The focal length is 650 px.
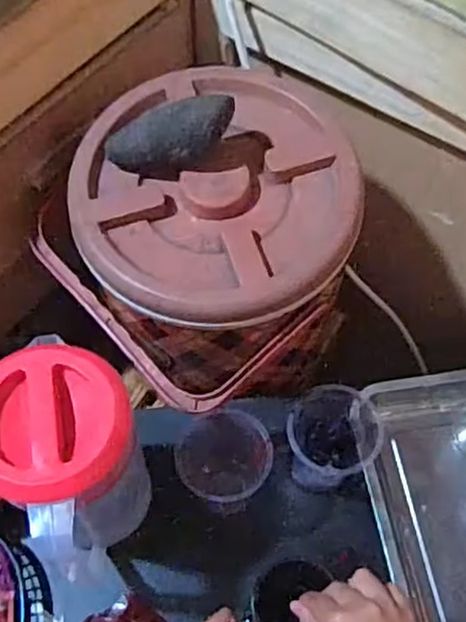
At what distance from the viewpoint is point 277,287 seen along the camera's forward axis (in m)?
0.582

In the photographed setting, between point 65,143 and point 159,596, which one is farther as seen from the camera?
point 65,143

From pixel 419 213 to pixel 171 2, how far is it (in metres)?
0.368

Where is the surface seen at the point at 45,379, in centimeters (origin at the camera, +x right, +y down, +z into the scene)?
(-14.6, 5.6, 50.1)

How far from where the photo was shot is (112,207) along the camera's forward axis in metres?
0.624

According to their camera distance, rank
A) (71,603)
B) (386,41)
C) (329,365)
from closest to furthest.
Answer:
(71,603) < (386,41) < (329,365)

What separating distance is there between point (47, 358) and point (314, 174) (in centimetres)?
30.6

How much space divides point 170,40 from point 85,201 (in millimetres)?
264

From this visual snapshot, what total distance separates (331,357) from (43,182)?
43.8 cm

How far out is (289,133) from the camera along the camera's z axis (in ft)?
2.164

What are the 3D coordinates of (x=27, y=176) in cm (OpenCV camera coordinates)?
(-20.9, -13.0, 68.6)

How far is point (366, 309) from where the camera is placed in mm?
899

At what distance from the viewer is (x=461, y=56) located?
0.627 metres

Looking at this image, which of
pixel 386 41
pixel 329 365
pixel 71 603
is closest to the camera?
pixel 71 603

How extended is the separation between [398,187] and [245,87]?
23.6 centimetres

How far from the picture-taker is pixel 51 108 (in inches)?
26.67

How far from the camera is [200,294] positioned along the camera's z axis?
0.587m

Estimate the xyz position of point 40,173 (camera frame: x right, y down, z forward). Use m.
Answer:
(-0.198, -0.134, 0.696)

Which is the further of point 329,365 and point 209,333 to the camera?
point 329,365

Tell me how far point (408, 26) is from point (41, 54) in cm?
33.9

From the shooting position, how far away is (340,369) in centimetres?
90.9

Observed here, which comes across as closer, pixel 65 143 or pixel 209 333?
pixel 209 333

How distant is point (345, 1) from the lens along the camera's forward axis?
2.189 ft
